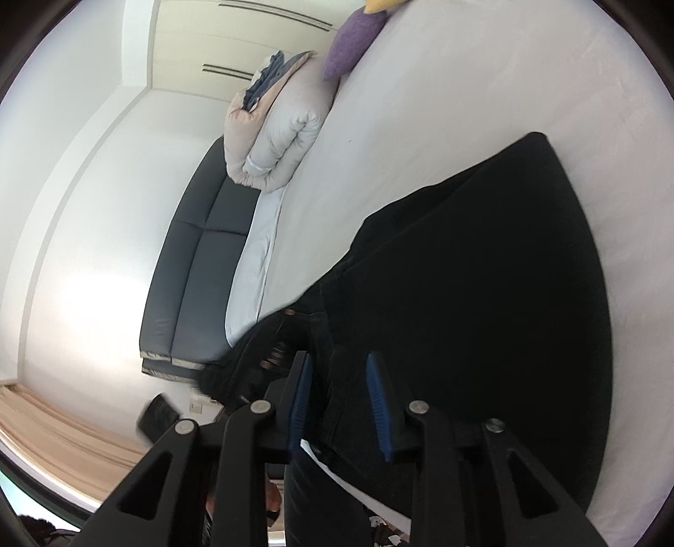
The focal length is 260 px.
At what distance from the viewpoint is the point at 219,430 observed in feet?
0.223

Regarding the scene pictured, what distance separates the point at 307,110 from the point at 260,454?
1.152 m

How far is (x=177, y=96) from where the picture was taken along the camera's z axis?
232.5 centimetres

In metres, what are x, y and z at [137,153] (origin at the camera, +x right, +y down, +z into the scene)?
(-2.199, -1.525, 1.954)

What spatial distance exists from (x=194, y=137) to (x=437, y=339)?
10.781 ft

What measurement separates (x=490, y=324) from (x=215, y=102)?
3921 mm

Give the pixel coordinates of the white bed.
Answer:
[463,104]

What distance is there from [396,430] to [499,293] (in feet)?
0.361

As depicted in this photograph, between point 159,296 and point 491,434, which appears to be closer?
point 491,434

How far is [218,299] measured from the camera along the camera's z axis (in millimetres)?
1727

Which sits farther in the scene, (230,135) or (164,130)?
(164,130)

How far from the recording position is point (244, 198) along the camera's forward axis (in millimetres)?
1990

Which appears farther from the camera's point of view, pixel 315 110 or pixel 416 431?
pixel 315 110

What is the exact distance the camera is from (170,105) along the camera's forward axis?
2248mm

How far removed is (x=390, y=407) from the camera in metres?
0.082

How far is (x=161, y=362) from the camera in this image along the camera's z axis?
62.20 inches

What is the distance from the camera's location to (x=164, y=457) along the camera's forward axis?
0.051 m

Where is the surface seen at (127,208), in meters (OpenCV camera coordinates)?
(-2.026, -0.802, 1.829)

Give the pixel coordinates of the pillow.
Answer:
[355,42]
